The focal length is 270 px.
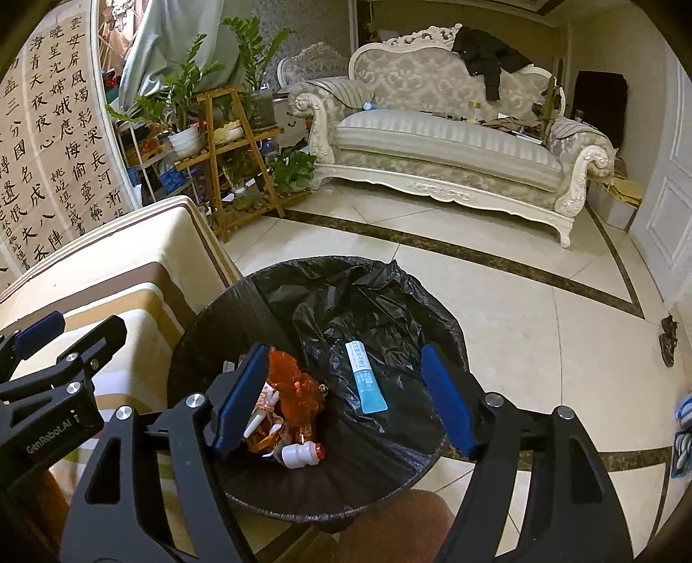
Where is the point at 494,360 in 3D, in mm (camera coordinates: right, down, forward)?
(499, 270, 771)

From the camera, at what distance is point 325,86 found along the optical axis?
122.0cm

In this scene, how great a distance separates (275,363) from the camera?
245mm

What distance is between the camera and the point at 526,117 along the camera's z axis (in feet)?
4.058

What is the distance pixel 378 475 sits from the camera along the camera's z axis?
0.158 meters

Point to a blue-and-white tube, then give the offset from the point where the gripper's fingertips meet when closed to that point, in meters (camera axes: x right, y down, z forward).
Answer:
(366,377), offset (0.019, 0.062, 0.127)

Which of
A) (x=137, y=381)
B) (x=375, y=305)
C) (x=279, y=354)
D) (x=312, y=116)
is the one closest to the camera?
(x=137, y=381)

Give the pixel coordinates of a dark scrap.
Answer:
[667,338]

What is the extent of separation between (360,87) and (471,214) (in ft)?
3.852

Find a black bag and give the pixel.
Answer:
(346,282)

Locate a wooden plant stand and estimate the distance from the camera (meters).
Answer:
[233, 160], 1.173 meters

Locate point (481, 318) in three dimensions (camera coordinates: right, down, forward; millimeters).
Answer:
(507, 143, 903)

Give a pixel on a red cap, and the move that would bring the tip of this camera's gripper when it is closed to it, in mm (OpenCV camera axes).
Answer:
(320, 451), offset (-26, 127, 87)

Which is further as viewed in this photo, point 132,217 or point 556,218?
point 556,218

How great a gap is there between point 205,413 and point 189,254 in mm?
280

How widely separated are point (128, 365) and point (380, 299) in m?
0.238

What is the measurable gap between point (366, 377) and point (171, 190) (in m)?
1.513

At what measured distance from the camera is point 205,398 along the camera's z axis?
70 mm

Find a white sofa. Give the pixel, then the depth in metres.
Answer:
(453, 143), 1.115 metres

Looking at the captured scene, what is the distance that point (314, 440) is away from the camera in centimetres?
23.6

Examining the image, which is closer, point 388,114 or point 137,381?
point 137,381

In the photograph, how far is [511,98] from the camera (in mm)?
1215

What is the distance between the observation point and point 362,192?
63.33 inches
